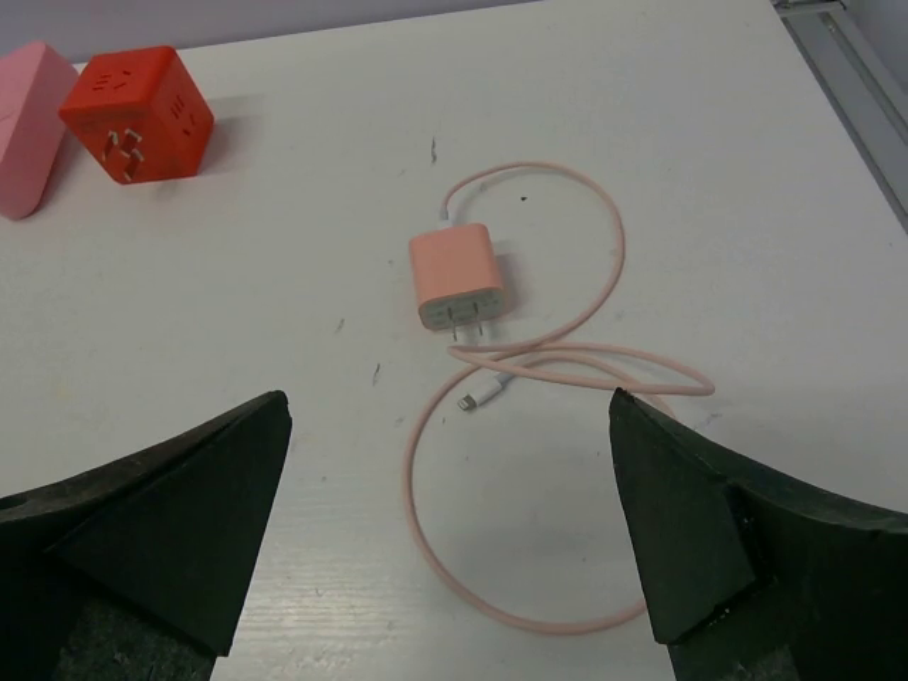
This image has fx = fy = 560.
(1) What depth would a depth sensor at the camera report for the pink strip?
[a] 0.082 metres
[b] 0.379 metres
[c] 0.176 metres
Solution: [b]
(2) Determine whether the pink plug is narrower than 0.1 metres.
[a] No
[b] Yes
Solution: [b]
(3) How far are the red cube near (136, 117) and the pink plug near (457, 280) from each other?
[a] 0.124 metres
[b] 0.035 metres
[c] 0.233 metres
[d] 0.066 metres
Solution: [c]
